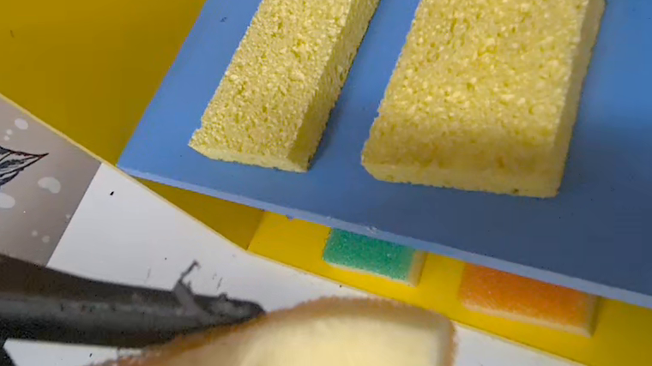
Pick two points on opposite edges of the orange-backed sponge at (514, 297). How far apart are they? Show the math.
Actual size ~ 7.0 cm
Edges: (460, 284), (594, 317)
Size in the image = sqrt((594 - 460)**2 + (317 - 284)**2) = 138 px
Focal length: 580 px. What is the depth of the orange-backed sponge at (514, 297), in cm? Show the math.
Distance from the camera = focal length * actual size / size in the image = 580 * 7.0 / 138 = 29.4 cm
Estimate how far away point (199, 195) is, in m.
0.426
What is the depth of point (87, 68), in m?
0.355
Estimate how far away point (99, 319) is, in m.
0.102
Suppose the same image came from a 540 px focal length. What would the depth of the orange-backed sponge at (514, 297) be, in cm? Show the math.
Distance from the camera = focal length * actual size / size in the image = 540 * 7.0 / 138 = 27.4 cm
